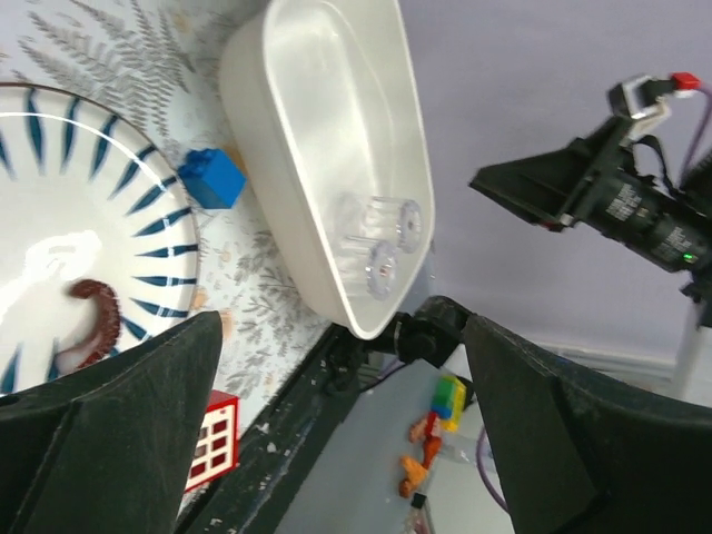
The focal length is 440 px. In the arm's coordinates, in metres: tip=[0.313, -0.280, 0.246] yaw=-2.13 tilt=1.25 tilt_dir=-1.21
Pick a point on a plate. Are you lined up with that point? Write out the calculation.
Plate: at (95, 208)
Where the gripper would land, going straight down: (20, 296)
Gap right in the image: about 0.044 m
Gap up in the image: about 0.056 m
Image right, in the arm's axes = (cos(yaw), sin(yaw)) = (cos(-2.13), sin(-2.13)) = (-0.531, -0.848)
Image up, in the arm's axes = (-sin(yaw), cos(yaw)) = (0.848, -0.531)
Move = gap right * image right + gap up * image up = 0.044 * (-0.531, -0.848) + 0.056 * (0.848, -0.531) = (0.024, -0.067) m
Goal = tip + move = (0.313, -0.280) + (0.024, -0.067) = (0.337, -0.347) m
Distance to move = sqrt(0.024^2 + (-0.067)^2) = 0.071 m
Lined up (within 0.02 m)? 0.071 >= 0.02, so no
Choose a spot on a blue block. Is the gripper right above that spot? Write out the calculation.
Blue block: at (208, 172)
Where the gripper would land, going straight down: (20, 296)
Gap right in the image: about 0.115 m
Gap up in the image: about 0.089 m
Image right, in the arm's axes = (cos(yaw), sin(yaw)) = (cos(-2.13), sin(-2.13)) = (-0.531, -0.848)
Image up, in the arm's axes = (-sin(yaw), cos(yaw)) = (0.848, -0.531)
Move = gap right * image right + gap up * image up = 0.115 * (-0.531, -0.848) + 0.089 * (0.848, -0.531) = (0.014, -0.145) m
Goal = tip + move = (0.313, -0.280) + (0.014, -0.145) = (0.327, -0.425) m
Distance to move = sqrt(0.014^2 + (-0.145)^2) = 0.146 m
Lined up (within 0.02 m)? 0.146 >= 0.02, so no
